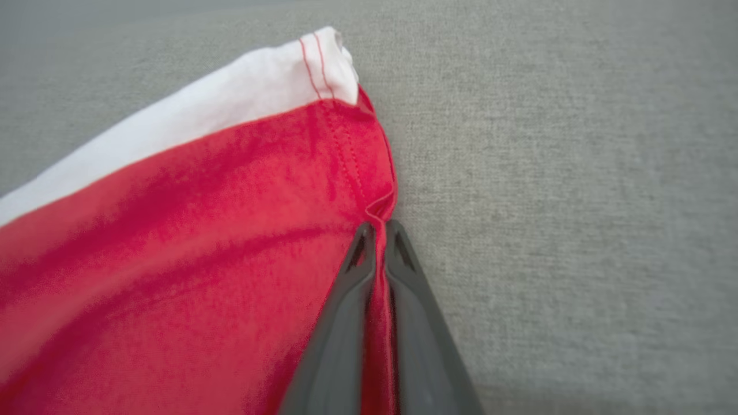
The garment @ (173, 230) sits 114 mm from the camera.
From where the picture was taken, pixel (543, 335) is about 83 mm away.
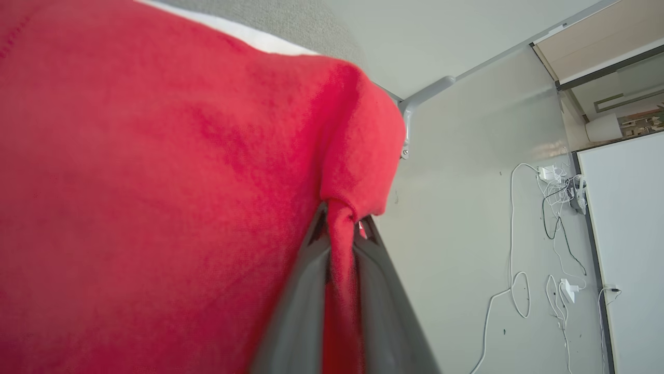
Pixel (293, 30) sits 238 mm from the camera.
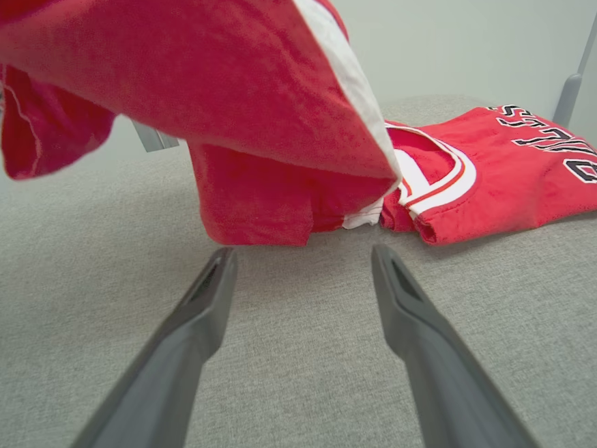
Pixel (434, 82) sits 761 mm from the camera.
